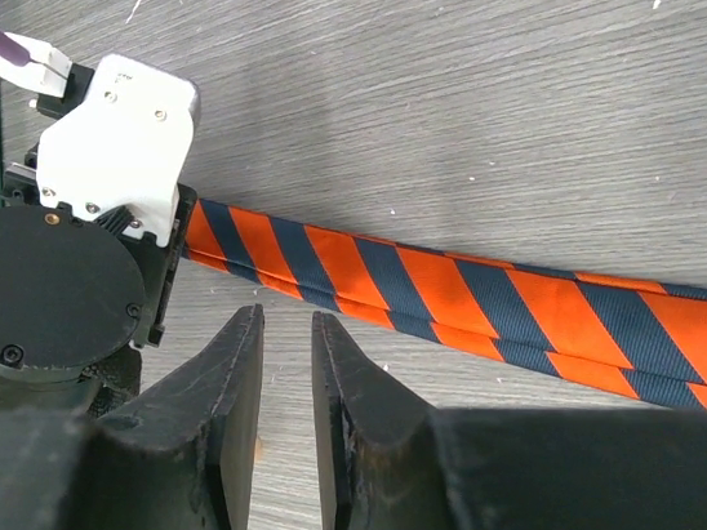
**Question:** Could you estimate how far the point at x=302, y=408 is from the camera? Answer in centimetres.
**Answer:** 34.3

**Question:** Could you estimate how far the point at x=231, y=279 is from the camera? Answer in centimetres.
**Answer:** 35.7

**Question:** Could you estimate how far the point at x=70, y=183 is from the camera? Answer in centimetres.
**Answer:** 19.9

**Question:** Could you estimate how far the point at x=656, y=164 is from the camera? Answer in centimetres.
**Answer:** 25.4

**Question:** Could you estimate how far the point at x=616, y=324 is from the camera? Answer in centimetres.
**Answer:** 25.8

